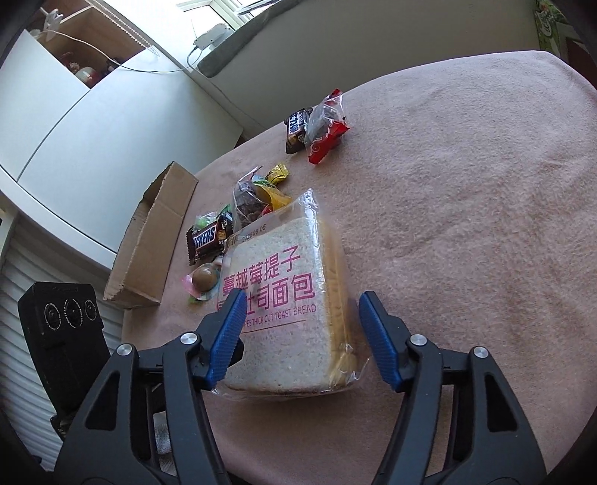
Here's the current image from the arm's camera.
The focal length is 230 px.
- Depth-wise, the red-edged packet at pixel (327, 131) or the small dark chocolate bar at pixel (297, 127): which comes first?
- The red-edged packet.
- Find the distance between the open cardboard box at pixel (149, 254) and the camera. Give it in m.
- Roughly 0.273 m.
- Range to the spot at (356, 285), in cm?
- Roughly 13.1 cm.
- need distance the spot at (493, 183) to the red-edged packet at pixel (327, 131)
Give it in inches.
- Roughly 5.5 in.
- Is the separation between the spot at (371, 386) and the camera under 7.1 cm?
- No.
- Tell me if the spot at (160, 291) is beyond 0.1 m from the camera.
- Yes.
